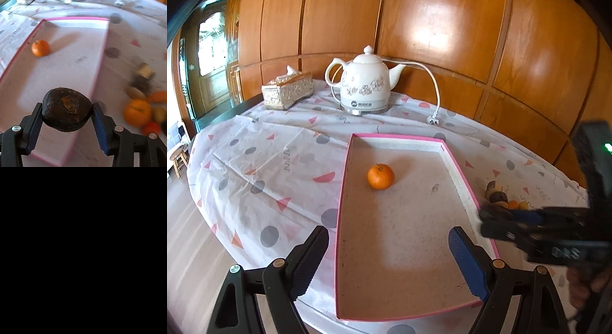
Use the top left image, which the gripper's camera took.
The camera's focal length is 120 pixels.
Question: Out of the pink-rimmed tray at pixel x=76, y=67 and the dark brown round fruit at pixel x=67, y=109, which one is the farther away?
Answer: pink-rimmed tray

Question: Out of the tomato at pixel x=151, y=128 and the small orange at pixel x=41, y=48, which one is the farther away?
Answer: small orange

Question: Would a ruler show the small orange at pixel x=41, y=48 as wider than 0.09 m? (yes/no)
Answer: no

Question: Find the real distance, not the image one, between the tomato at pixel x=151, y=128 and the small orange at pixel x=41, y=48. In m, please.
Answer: 0.249

